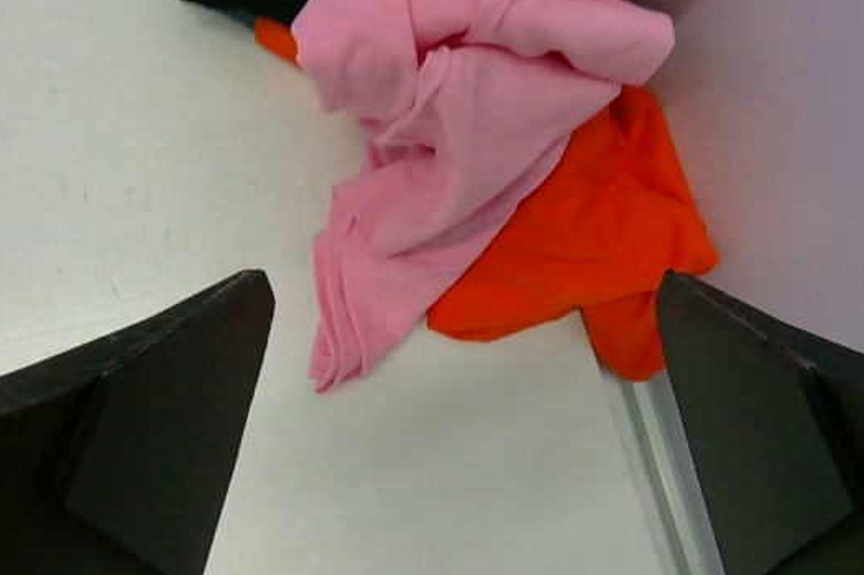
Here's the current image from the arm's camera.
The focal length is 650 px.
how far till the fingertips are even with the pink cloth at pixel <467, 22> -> approximately 5.8 inches
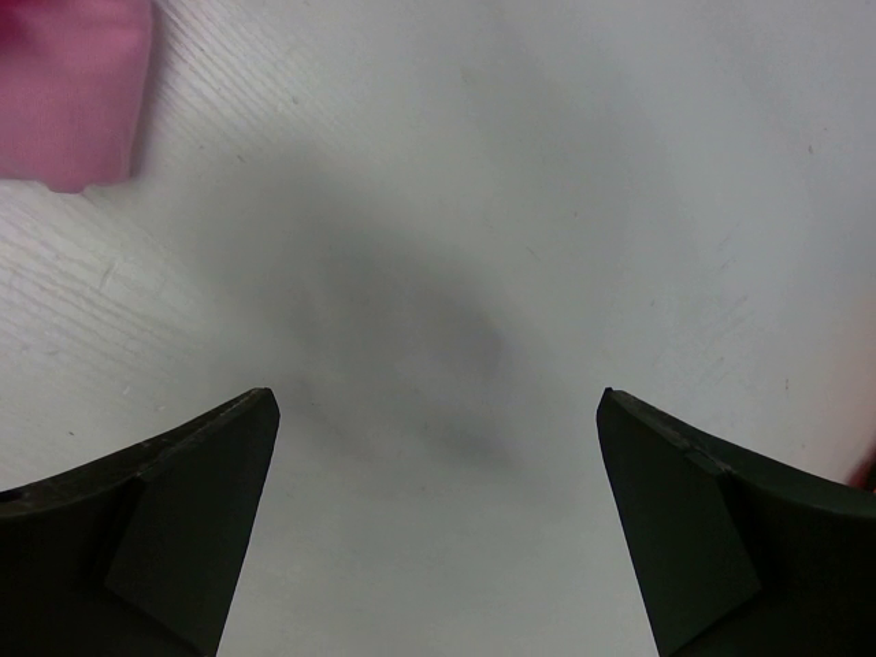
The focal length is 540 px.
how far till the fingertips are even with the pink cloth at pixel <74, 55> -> approximately 2.2 inches
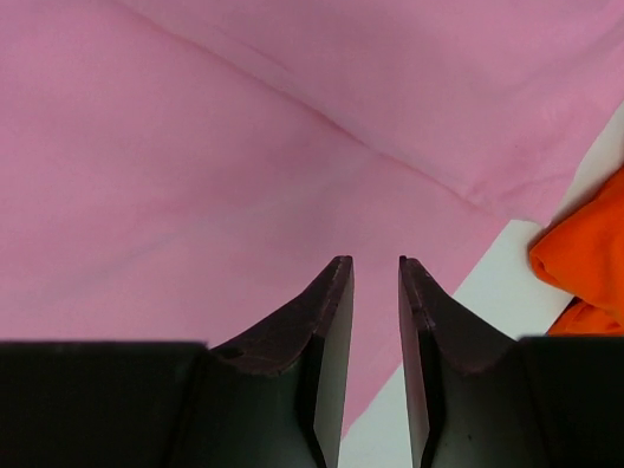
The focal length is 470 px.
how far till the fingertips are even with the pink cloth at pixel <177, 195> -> approximately 1.8 inches
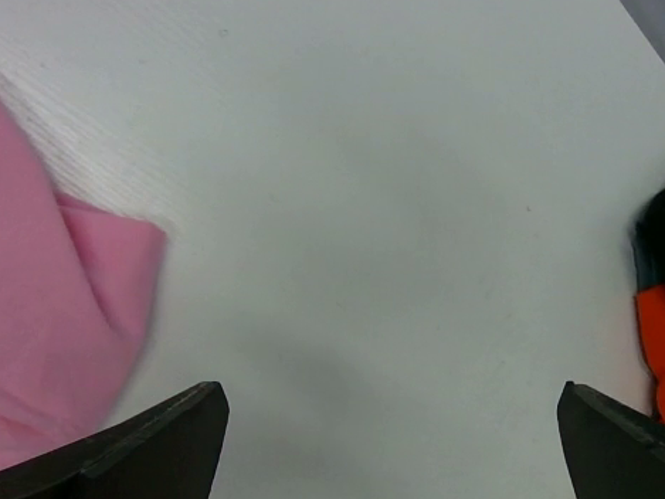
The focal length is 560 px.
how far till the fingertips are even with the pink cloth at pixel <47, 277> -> approximately 3.3 inches
